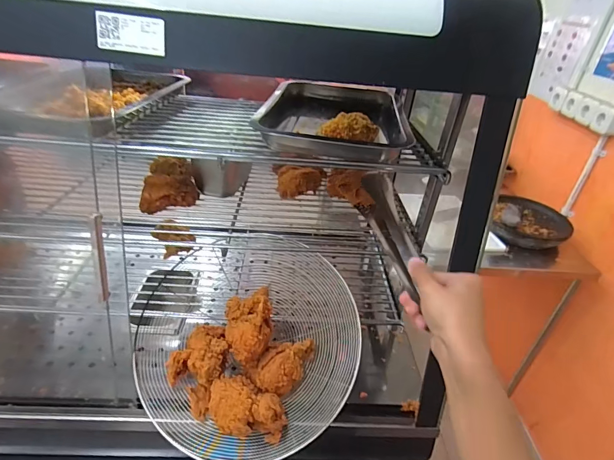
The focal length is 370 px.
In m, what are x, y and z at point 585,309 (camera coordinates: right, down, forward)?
(0.939, 0.268, 1.249)

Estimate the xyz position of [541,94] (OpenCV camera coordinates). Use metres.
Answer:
(1.001, -0.579, 1.578)

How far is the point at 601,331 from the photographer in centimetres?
118.6

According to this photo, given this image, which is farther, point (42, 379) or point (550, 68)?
point (550, 68)

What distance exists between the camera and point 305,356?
1.635 feet

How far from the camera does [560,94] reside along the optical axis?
1.390 metres

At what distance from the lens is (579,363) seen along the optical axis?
1269 mm

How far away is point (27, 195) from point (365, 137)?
1.722 feet

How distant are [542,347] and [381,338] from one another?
1055mm

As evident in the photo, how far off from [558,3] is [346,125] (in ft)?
5.340

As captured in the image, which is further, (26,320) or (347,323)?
(26,320)

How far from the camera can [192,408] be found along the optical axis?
0.453 metres

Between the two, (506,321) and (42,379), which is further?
(506,321)

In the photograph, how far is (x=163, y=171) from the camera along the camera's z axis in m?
0.615

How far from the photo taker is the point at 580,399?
4.133ft

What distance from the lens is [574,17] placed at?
145.0 cm

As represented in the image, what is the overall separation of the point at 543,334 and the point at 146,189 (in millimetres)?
1476

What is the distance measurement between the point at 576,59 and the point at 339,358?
5.188ft

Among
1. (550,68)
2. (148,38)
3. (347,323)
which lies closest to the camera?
(148,38)

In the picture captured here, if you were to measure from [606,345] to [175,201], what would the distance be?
1360 mm

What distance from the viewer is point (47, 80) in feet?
1.958

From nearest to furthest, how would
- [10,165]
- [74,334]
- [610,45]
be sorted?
[10,165]
[74,334]
[610,45]

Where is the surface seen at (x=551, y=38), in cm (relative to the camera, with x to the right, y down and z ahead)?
(103.5, -81.2, 156.6)
